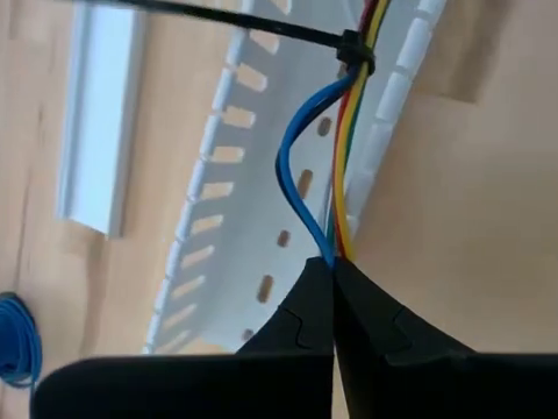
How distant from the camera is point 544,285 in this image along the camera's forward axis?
12.2 cm

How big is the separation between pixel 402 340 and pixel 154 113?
18.6 centimetres

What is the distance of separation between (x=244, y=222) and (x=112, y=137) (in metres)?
0.103

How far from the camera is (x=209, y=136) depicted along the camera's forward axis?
0.172 metres

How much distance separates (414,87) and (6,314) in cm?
31.2

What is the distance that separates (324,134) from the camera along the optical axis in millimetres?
159

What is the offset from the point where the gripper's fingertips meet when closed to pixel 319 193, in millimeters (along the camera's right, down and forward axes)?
(2, -27, 52)

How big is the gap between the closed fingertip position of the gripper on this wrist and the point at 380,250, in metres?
0.048

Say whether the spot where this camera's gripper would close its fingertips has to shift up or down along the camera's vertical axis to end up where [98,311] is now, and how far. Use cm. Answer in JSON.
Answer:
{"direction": "down", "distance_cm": 4.4}

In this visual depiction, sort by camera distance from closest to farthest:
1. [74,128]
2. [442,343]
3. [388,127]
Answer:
[442,343] → [388,127] → [74,128]

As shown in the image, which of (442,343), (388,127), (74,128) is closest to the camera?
(442,343)

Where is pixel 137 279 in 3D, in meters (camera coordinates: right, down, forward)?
(-0.081, 0.041, 0.221)

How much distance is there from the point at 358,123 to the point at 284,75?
41 millimetres

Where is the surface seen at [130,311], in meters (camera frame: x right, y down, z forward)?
(-0.087, 0.060, 0.225)

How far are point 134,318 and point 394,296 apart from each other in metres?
0.154

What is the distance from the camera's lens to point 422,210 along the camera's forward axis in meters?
0.141

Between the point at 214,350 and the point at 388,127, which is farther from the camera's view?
the point at 214,350

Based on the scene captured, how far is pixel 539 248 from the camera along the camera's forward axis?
0.401ft

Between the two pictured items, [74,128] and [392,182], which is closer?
[392,182]

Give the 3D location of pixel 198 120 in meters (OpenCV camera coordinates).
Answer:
(-0.040, -0.045, 0.192)

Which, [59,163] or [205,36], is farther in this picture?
[59,163]

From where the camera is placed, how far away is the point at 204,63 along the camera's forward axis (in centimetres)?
18.8

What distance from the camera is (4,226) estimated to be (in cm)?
28.9

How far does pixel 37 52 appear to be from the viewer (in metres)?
0.256

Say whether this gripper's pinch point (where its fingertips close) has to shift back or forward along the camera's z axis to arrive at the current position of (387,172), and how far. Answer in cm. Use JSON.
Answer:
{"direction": "forward", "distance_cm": 3.8}

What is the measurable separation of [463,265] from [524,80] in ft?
0.219

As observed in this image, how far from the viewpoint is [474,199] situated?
131 millimetres
